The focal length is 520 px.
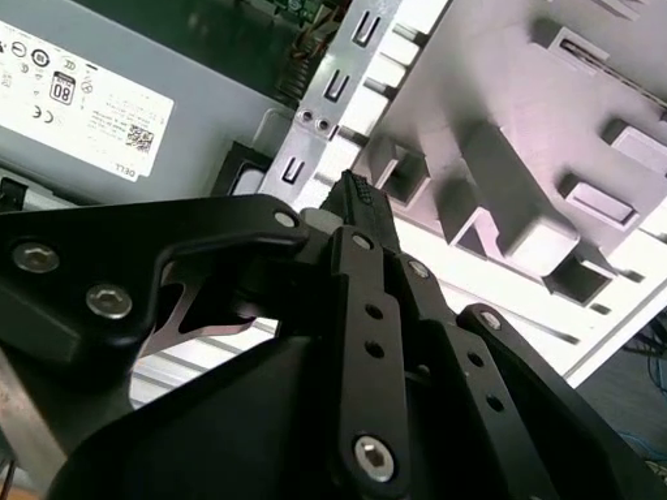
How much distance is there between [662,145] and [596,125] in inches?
1.78

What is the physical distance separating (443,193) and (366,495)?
344 millimetres

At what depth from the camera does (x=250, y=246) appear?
107 mm

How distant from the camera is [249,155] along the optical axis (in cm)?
20.7

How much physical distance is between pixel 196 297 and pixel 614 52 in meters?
0.335

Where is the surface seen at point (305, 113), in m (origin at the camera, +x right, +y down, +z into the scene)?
(-0.010, -0.051, 0.191)

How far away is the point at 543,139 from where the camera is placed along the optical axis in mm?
363

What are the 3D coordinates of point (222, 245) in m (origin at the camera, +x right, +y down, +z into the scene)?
(-0.022, -0.001, 0.101)

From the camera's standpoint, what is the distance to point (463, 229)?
0.360m

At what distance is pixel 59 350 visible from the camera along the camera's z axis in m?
0.070

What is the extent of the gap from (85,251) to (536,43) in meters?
0.327

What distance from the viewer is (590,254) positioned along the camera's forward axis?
0.387 meters

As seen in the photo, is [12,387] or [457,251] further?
[457,251]

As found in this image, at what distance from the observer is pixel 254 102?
0.201 m

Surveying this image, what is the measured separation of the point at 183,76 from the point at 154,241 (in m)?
0.126

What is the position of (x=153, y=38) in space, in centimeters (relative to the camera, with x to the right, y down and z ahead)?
(-6.8, -8.0, 19.0)

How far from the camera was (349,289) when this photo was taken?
9.9 centimetres

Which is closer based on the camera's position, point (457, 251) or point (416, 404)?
point (416, 404)

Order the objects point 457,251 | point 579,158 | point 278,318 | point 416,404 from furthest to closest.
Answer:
point 457,251 → point 579,158 → point 278,318 → point 416,404

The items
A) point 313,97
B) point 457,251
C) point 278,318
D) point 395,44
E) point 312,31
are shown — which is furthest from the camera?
point 457,251

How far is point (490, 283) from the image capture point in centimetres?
44.2

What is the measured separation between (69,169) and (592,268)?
34.3cm

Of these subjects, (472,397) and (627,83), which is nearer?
(472,397)
